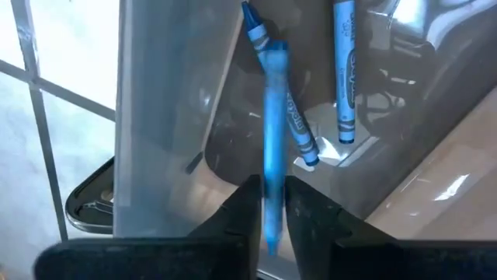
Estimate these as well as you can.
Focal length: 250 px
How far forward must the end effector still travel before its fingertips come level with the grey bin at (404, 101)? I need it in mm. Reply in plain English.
Along the gripper's pointing direction, the grey bin at (404, 101) lies ahead of the fingertips by 31 millimeters.
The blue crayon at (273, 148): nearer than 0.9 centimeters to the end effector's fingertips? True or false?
False
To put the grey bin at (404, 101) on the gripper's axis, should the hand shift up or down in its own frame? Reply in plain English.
To aim directly at the grey bin at (404, 101), the end effector must shift, in its own frame, up.
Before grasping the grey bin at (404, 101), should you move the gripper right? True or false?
True
